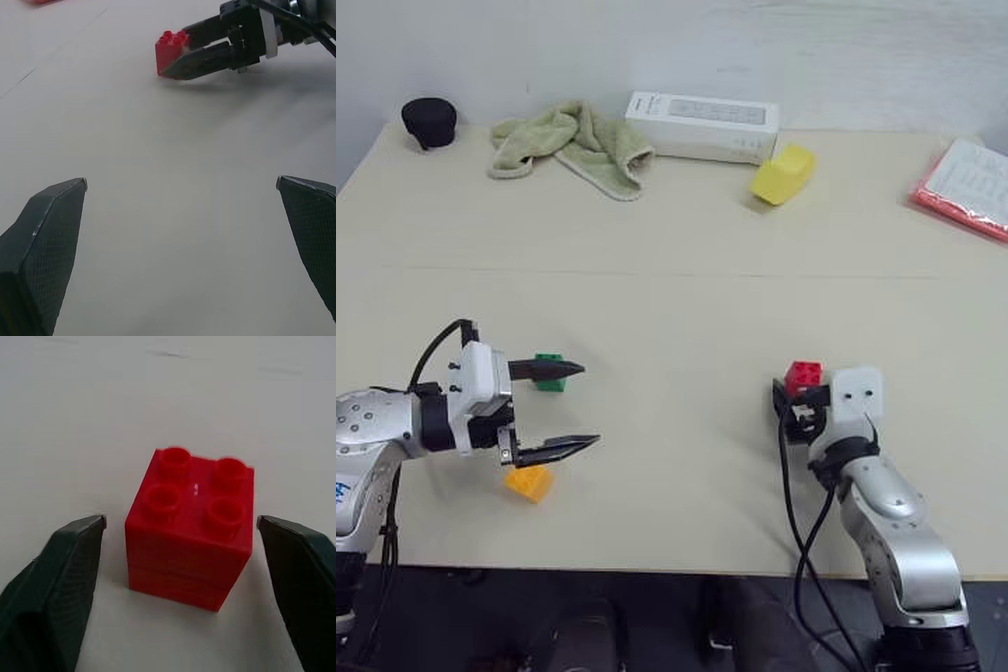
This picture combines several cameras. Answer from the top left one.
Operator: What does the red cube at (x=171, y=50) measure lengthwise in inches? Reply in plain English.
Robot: The estimated length of the red cube at (x=171, y=50) is 1.5 in.
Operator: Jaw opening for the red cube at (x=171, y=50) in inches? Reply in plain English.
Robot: The red cube at (x=171, y=50) is roughly 1.0 in across.
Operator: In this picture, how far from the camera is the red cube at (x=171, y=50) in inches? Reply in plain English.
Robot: The red cube at (x=171, y=50) is at a depth of 10.4 in.
